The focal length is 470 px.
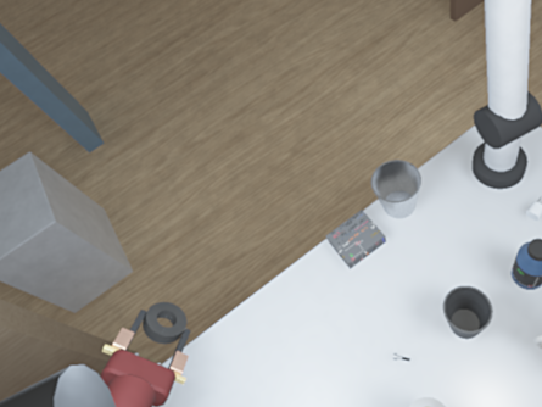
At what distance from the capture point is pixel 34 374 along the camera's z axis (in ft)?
4.477

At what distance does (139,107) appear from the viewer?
7.797 feet

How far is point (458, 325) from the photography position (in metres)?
0.740

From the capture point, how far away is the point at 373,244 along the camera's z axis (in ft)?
2.691

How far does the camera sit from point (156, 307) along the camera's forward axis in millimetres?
789
